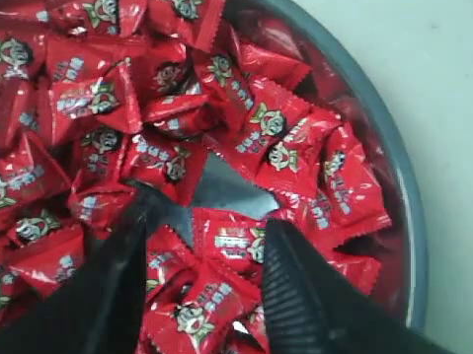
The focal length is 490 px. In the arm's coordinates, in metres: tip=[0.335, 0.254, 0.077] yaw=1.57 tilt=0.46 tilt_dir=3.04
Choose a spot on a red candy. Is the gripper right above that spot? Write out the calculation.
Red candy: pixel (185, 14)
Going straight down, the gripper lands at: (193, 220)
Error right in the image: about -0.006 m
Error up in the image: about 0.082 m
Image right, in the arm's axes = (cos(yaw), sin(yaw)) = (cos(1.57), sin(1.57)) = (0.001, 1.000)
Image up, in the arm's axes = (-sin(yaw), cos(yaw)) = (-1.000, 0.001)
Move = error right * image right + error up * image up = -0.006 * (0.001, 1.000) + 0.082 * (-1.000, 0.001) = (-0.082, -0.006) m
Goal = tip + move = (0.335, 0.254) + (-0.082, -0.006) = (0.253, 0.248) m
Distance to move = sqrt((-0.082)^2 + (-0.006)^2) = 0.082 m
Lined up (within 0.02 m)? 0.082 >= 0.02, so no
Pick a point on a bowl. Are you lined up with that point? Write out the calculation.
Bowl: pixel (273, 21)
Going straight down, the gripper lands at: (193, 220)
Error right in the image: about 0.031 m
Error up in the image: about 0.084 m
Image right, in the arm's axes = (cos(yaw), sin(yaw)) = (cos(1.57), sin(1.57)) = (0.001, 1.000)
Image up, in the arm's axes = (-sin(yaw), cos(yaw)) = (-1.000, 0.001)
Move = error right * image right + error up * image up = 0.031 * (0.001, 1.000) + 0.084 * (-1.000, 0.001) = (-0.084, 0.031) m
Goal = tip + move = (0.335, 0.254) + (-0.084, 0.031) = (0.251, 0.285) m
Distance to move = sqrt((-0.084)^2 + 0.031^2) = 0.090 m
Lined up (within 0.02 m)? 0.090 >= 0.02, so no
